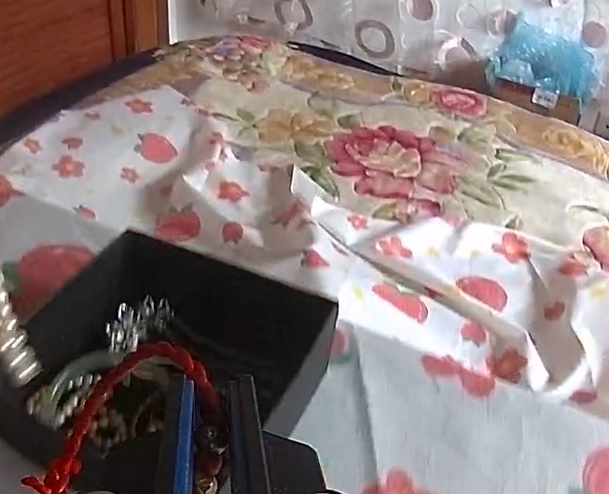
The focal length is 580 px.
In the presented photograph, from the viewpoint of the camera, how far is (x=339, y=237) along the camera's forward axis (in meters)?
0.85

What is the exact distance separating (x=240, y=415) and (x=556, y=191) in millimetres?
1083

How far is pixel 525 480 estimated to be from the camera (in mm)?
267

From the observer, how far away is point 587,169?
3.705 ft

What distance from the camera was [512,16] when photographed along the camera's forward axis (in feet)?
5.90

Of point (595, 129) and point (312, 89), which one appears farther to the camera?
point (595, 129)

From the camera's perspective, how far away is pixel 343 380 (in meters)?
0.31

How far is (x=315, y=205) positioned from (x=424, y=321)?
27.4 cm

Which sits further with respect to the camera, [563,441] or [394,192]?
[394,192]

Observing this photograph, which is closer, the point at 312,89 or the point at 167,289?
the point at 167,289

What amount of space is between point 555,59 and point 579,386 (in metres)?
1.47

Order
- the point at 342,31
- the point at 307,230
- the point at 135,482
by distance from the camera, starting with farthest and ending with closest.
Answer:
the point at 342,31 > the point at 307,230 > the point at 135,482

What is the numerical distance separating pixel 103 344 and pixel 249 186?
684 millimetres

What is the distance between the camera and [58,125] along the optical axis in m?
0.93

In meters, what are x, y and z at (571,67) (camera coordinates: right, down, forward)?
(0.916, -0.592, 1.724)

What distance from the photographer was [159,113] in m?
1.08

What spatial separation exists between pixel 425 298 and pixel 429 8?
1.48 meters

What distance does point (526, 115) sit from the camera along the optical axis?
126.8cm

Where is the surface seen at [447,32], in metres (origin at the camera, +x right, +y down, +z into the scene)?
(0.530, -0.759, 1.918)

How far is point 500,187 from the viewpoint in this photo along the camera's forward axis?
1048mm

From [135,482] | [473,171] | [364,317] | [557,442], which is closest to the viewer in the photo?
[135,482]

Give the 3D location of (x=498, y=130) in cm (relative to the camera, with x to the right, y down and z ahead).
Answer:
(43.8, -25.4, 121.5)

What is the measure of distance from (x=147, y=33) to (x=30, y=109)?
4.158 ft
